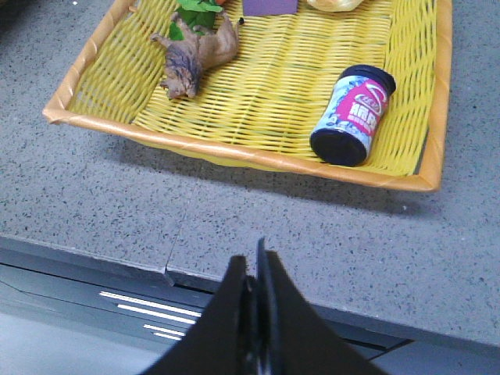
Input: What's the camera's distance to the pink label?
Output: Roughly 30.5 cm from the viewpoint.
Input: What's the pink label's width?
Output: 3.4 cm or so.
